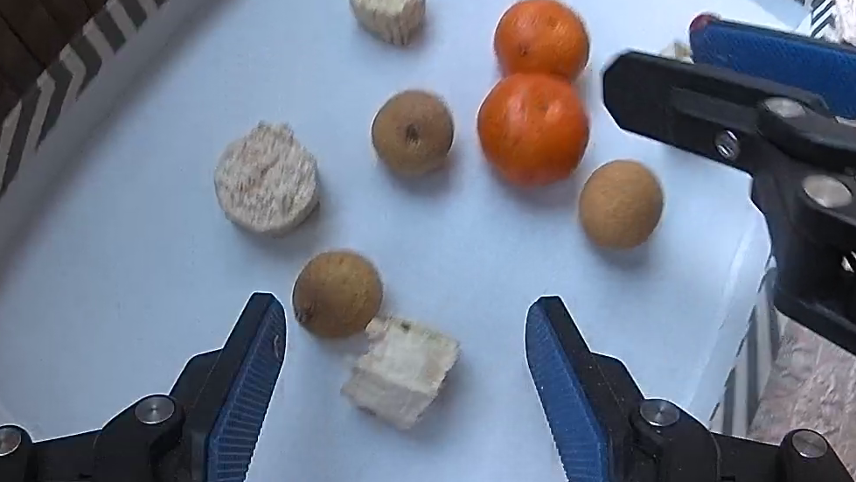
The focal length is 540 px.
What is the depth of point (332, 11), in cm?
19.1
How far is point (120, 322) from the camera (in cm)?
14.7
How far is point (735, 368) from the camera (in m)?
0.131
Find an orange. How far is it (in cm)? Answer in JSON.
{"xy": [533, 124], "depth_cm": 14.8}
